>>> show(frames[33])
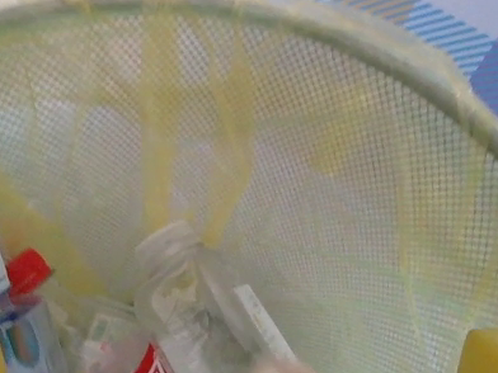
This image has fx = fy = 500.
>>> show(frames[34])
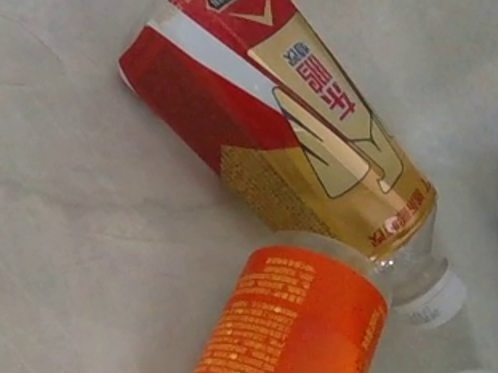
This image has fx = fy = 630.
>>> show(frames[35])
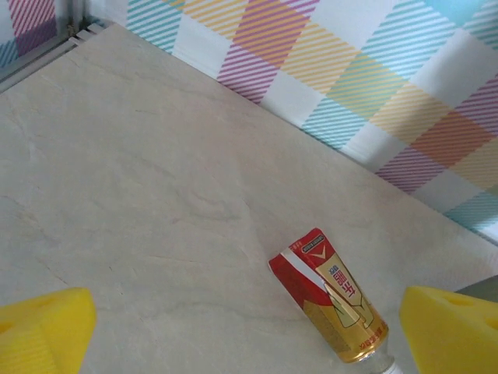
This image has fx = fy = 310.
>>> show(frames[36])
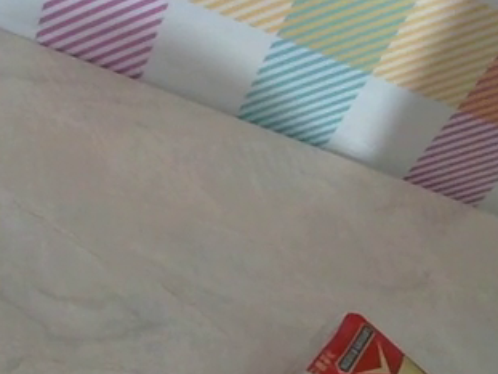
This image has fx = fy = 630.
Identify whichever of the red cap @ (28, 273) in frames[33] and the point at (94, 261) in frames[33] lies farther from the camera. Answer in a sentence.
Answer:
The point at (94, 261) in frames[33], it's more distant.
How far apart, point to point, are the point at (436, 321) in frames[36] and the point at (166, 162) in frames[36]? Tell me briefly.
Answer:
Straight line: 0.230 m.
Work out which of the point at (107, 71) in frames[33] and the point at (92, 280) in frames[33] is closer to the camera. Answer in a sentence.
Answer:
The point at (107, 71) in frames[33] is nearer the lens.
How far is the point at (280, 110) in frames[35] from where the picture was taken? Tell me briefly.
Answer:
0.551 m from the camera.
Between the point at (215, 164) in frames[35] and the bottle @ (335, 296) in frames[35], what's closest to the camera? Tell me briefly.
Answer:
The bottle @ (335, 296) in frames[35], I think.
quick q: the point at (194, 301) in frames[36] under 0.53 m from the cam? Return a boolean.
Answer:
true
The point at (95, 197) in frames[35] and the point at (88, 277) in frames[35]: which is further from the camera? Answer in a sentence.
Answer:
That's the point at (95, 197) in frames[35].
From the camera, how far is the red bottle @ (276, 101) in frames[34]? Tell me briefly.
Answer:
Roughly 0.248 m.
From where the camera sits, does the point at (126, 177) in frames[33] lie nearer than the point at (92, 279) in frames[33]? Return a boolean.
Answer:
true
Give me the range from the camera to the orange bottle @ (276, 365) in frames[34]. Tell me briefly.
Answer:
Maybe 0.212 m.
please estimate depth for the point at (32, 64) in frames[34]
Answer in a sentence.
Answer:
It's roughly 0.263 m from the lens.
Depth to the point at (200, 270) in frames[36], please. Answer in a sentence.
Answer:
It's about 0.396 m away.
